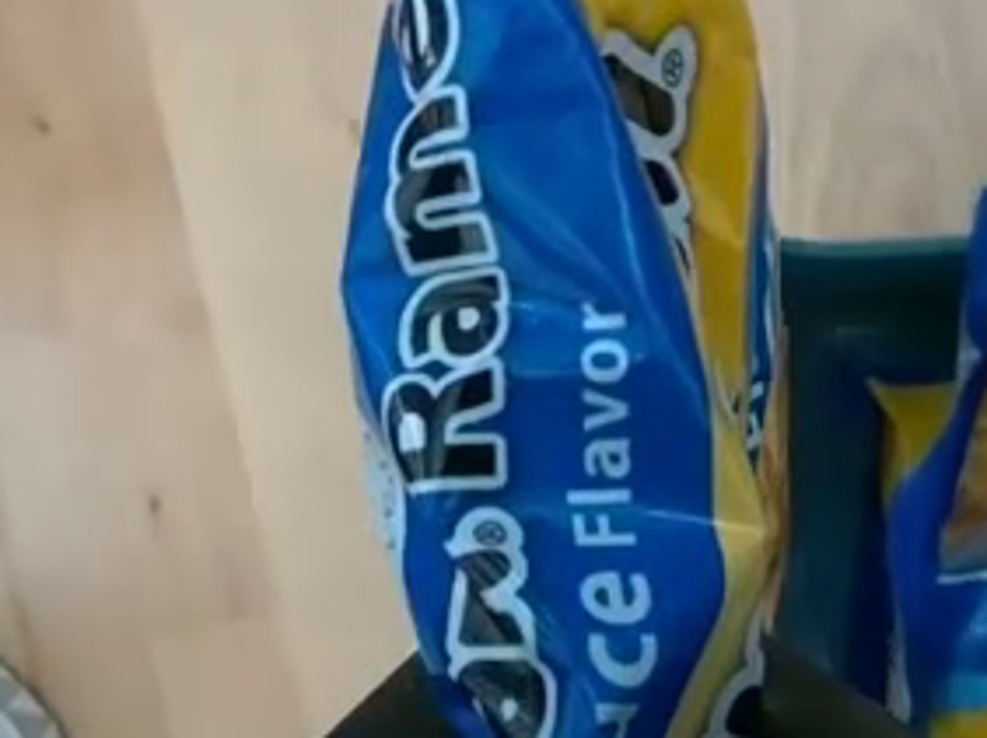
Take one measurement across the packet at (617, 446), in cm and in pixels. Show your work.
Physical size ≈ 3.1 cm
Endpoints: (371, 461), (780, 437)
Size in pixels = √((780 - 371)² + (461 - 437)²) = 410 px
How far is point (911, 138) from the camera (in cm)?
23.6
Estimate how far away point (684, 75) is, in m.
0.084
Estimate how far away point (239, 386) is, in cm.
30.2
